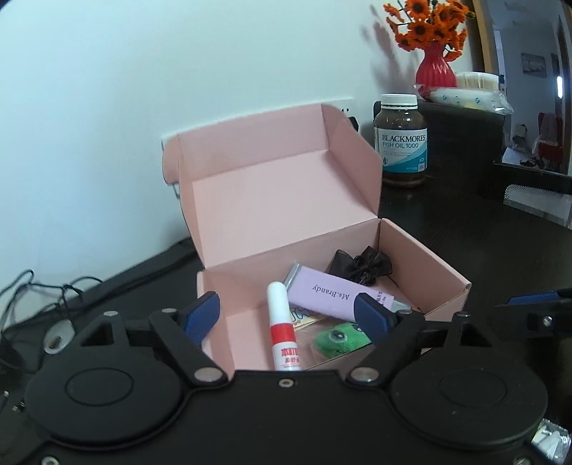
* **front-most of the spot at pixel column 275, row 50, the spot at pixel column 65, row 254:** the spot at pixel column 65, row 254
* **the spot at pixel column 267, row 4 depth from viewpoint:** 35.7 cm
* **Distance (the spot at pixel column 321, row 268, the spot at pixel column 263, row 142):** 15.0 cm
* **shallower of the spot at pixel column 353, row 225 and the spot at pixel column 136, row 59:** the spot at pixel column 353, row 225
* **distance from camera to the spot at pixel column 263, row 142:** 28.5 cm
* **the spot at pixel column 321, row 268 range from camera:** 24.6 cm
